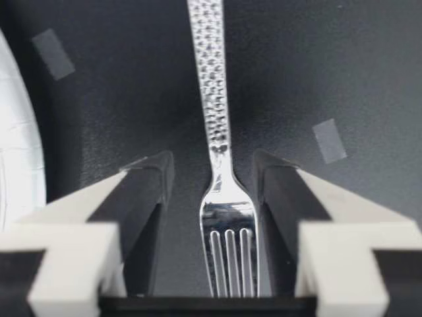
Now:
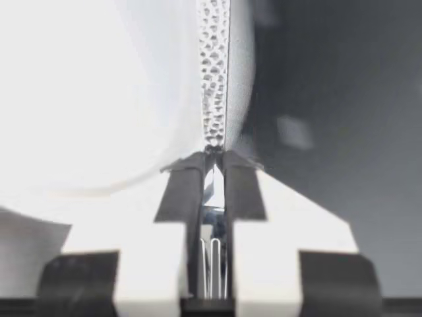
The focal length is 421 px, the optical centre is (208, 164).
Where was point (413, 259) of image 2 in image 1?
out of view
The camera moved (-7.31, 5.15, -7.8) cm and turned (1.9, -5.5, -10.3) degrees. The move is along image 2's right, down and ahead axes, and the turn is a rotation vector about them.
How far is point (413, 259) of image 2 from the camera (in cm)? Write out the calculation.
In image 1: out of view, so can't triangulate
Depth ≈ 26.3 cm
